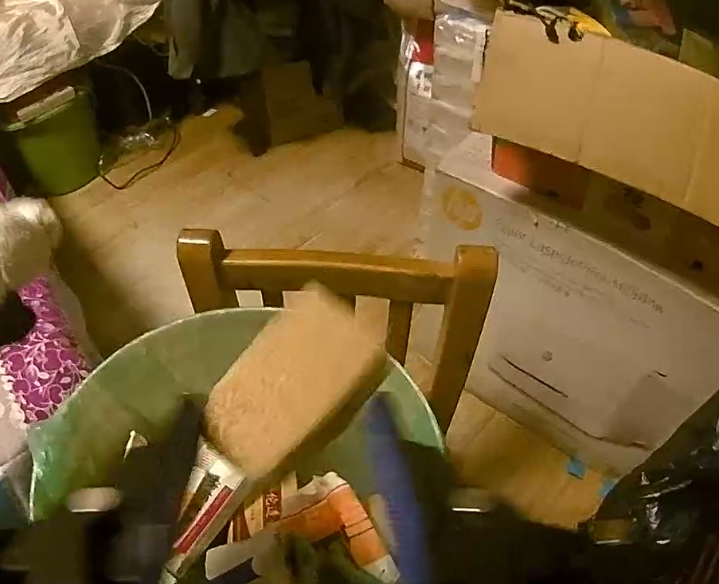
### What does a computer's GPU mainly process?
graphics and images

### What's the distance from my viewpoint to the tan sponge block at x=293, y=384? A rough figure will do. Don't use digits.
twelve centimetres

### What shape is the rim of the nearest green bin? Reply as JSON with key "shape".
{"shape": "round"}

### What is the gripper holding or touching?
a tan, sponge-like block

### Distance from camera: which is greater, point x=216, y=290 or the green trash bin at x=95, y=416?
point x=216, y=290

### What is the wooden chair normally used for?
sitting on

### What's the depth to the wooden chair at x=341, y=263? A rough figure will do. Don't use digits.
thirty-eight centimetres

